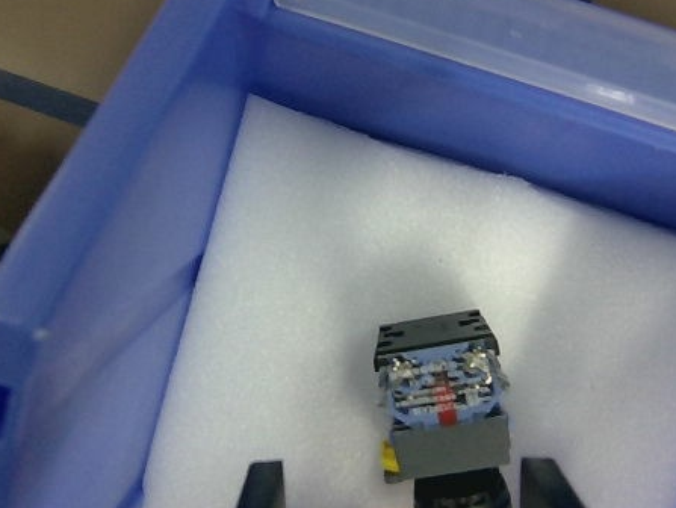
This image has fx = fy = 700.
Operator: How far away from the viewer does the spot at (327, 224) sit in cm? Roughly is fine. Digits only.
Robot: 22
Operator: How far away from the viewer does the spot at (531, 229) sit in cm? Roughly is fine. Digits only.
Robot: 22
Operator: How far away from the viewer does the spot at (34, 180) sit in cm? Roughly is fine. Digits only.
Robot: 25
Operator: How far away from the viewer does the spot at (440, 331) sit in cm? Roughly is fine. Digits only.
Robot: 21
